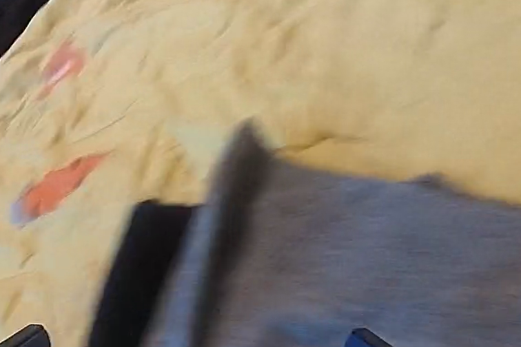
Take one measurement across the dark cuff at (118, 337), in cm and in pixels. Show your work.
Real span ≈ 2.4 cm
Opposite edges: (90, 327), (140, 345)
Apparent span = √((140 - 90)² + (345 - 327)²) = 53 px
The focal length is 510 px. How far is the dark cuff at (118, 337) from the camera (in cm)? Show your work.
Distance = focal length × real span / apparent span = 510 × 2.4 / 53 = 23.1 cm
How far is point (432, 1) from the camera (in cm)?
27.8
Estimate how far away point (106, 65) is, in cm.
45.0
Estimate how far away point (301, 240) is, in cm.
23.1
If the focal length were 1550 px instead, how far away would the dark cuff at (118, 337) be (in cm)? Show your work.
Distance = focal length × real span / apparent span = 1550 × 2.4 / 53 = 70.2 cm
